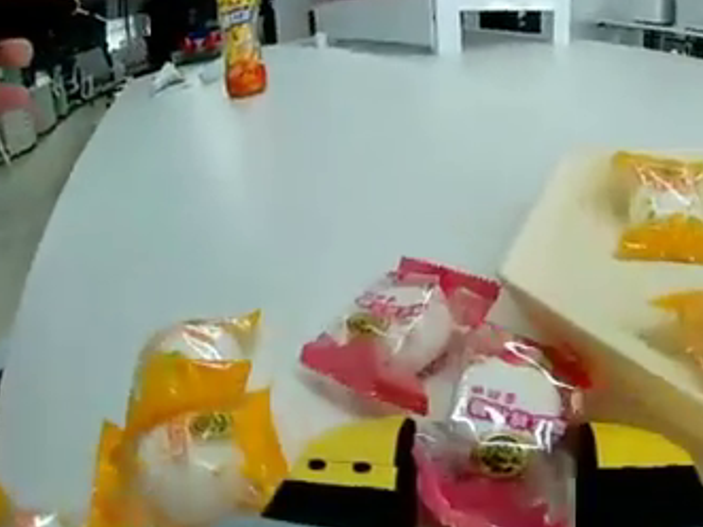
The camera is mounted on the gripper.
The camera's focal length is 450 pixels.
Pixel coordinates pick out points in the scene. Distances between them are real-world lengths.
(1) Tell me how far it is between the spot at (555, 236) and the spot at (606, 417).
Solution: I get 74mm.
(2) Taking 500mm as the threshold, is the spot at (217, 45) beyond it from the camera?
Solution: yes
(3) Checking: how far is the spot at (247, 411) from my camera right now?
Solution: Approximately 125mm.
